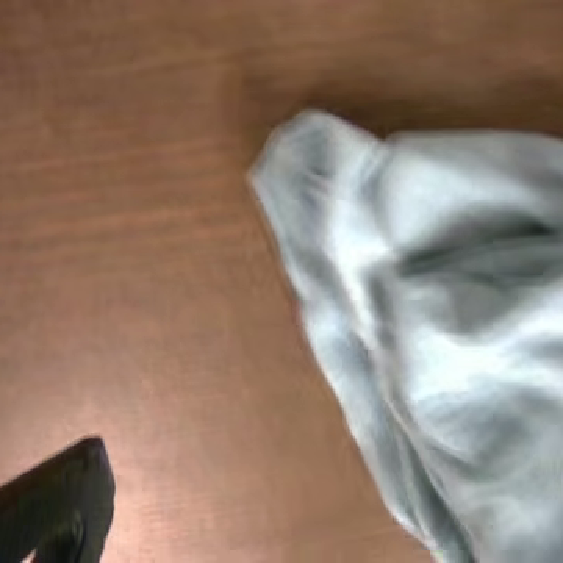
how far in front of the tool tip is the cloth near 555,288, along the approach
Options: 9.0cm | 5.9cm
9.0cm
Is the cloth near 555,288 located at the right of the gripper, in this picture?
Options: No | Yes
Yes
